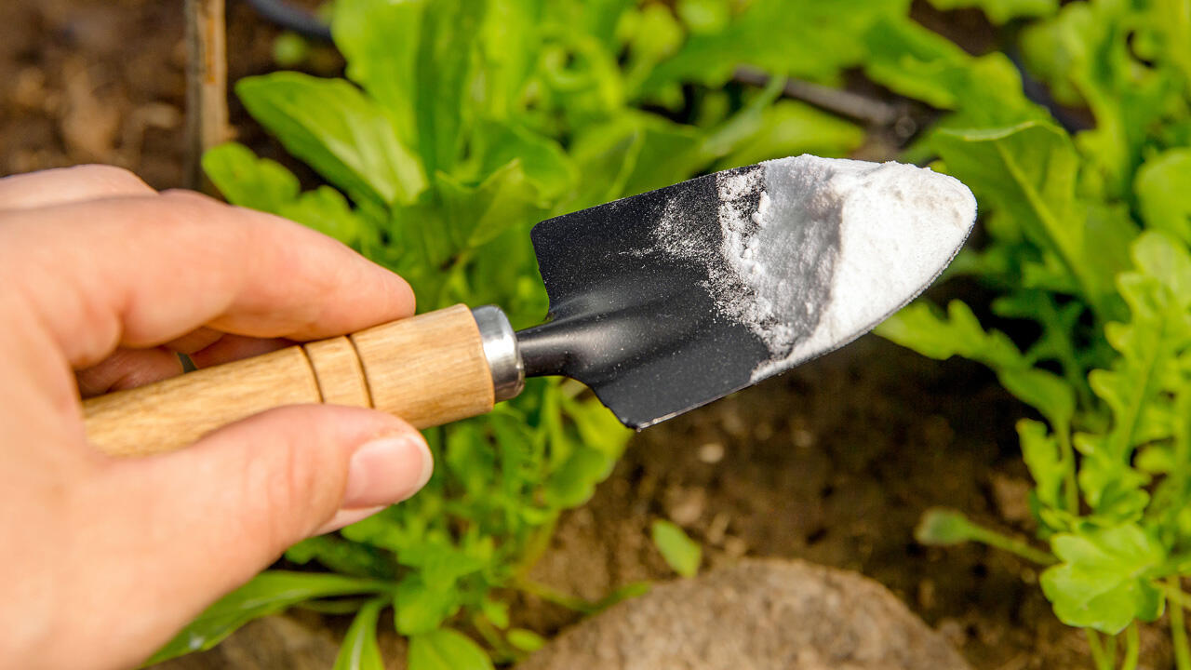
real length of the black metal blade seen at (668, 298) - 0.10 m
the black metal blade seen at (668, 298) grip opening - 0.05 m
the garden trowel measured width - 0.05 m
